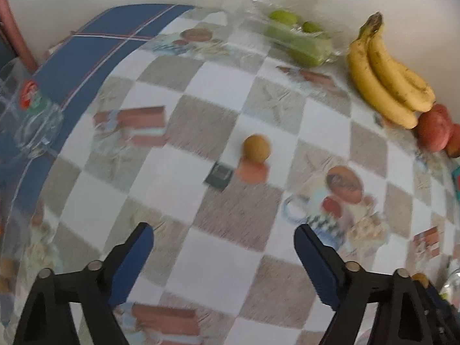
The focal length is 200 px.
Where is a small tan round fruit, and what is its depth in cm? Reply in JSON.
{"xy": [257, 146], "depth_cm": 16.7}
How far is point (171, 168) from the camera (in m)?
0.177
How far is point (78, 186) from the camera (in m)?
0.165
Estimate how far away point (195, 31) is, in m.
0.261
